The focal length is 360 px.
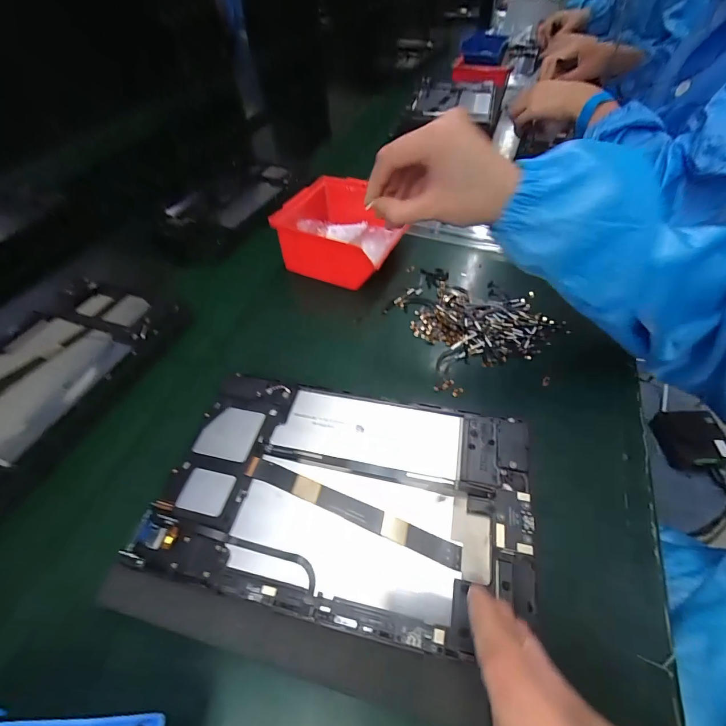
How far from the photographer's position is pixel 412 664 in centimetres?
18.2

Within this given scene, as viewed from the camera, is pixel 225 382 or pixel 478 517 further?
pixel 225 382

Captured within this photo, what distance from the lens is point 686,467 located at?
517mm

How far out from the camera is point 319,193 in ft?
1.443

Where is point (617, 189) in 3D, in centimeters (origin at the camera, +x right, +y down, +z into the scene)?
(16.4, -11.1, 23.1)

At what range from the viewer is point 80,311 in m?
0.383

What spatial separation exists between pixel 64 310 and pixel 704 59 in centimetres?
86.9

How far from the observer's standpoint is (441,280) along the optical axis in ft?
1.346

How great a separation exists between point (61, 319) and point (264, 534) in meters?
0.336

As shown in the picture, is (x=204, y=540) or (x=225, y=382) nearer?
(x=204, y=540)

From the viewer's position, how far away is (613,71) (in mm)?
624

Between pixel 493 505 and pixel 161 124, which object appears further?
pixel 161 124

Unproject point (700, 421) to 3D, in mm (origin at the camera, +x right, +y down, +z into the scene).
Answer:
(490, 85, 522)

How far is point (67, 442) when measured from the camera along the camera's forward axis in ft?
0.906

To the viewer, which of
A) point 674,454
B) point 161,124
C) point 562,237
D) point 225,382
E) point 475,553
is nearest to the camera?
point 475,553

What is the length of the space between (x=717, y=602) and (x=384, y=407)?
0.763 feet

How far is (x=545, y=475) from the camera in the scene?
1.179ft

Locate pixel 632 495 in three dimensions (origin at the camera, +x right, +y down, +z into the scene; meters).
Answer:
(0.250, 0.123, 0.332)

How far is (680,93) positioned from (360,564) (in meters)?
0.764

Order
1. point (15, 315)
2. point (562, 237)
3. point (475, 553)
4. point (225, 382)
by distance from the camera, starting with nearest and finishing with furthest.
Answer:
point (475, 553) → point (562, 237) → point (225, 382) → point (15, 315)

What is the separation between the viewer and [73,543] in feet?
0.758

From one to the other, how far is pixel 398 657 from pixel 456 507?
3.32 inches

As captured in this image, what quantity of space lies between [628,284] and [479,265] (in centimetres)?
18.7
